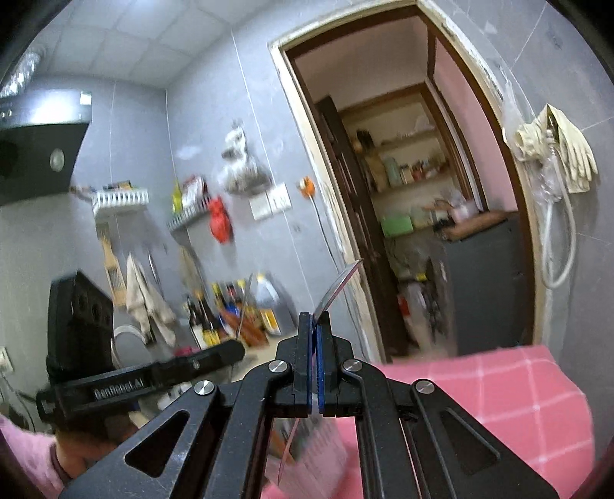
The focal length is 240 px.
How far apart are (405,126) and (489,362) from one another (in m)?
2.048

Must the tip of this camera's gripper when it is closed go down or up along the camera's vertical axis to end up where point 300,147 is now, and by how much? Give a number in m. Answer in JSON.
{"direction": "up", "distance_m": 0.436}

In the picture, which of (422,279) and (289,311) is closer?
(289,311)

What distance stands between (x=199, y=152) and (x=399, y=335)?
1738mm

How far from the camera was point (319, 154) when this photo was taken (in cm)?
77.5

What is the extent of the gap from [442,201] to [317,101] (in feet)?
3.846

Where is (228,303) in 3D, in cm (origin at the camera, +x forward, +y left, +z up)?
(101.2, 35.9, -20.2)

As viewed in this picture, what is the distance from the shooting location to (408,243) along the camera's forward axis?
75.72 inches

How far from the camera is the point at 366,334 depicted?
0.842 metres

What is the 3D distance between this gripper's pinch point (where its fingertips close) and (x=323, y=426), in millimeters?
195

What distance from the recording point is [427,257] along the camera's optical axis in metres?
1.829

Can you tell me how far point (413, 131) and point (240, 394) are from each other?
217.6cm

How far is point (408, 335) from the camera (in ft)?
5.422

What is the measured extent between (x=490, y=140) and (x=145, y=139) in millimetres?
1909

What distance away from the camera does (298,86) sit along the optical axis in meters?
0.767

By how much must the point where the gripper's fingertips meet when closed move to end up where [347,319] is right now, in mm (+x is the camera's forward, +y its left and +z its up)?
(723, -144, -192)

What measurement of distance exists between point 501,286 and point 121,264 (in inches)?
69.34

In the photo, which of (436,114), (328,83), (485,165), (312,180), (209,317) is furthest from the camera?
(328,83)

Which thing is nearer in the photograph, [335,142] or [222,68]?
[222,68]

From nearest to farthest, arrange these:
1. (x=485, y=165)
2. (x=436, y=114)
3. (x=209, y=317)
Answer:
(x=209, y=317), (x=485, y=165), (x=436, y=114)

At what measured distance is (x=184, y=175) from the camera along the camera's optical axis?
3.465 feet

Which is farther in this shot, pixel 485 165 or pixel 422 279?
pixel 422 279

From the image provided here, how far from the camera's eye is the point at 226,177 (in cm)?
82.4

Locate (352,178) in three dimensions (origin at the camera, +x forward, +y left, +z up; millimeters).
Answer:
(1523, -301, 545)

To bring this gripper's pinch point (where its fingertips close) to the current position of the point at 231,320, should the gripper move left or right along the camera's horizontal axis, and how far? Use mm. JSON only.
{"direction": "left", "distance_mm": 277}

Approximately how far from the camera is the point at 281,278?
92.6 cm

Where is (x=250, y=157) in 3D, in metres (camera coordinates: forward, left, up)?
(0.821, 0.221, 0.381)
